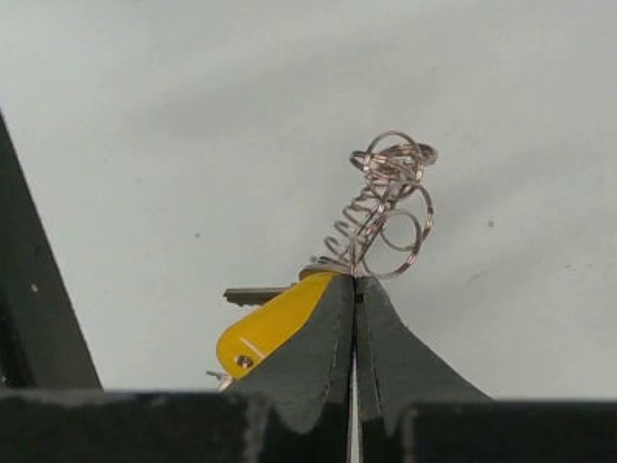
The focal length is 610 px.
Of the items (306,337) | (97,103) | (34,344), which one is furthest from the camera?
(97,103)

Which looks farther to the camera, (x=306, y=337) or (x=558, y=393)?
(x=558, y=393)

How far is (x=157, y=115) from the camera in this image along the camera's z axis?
37.2cm

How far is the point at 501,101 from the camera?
0.397 m

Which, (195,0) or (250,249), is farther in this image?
(195,0)

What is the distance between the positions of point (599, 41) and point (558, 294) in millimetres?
187

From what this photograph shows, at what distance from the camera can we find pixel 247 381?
0.284 feet

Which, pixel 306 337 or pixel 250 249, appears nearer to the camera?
pixel 306 337

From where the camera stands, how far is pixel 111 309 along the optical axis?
347mm

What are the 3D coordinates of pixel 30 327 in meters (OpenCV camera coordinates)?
(-0.151, 0.052, 0.343)

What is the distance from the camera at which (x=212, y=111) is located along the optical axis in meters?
0.376

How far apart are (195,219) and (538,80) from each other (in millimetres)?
247

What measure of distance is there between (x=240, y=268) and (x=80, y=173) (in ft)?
0.352

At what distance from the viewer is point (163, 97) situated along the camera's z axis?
375 mm

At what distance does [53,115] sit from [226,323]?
0.159 metres

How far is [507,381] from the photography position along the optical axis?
358mm

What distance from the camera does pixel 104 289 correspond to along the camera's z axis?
34.9cm

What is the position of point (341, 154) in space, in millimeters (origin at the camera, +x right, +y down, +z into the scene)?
(21, -48, 378)

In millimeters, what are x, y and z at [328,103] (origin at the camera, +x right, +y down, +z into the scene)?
(13, -81, 385)

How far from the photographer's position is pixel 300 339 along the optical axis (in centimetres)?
10.2

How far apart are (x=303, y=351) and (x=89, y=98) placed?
319mm

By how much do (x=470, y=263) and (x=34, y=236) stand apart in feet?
0.837

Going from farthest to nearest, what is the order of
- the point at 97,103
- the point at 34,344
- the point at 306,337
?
the point at 97,103 → the point at 34,344 → the point at 306,337
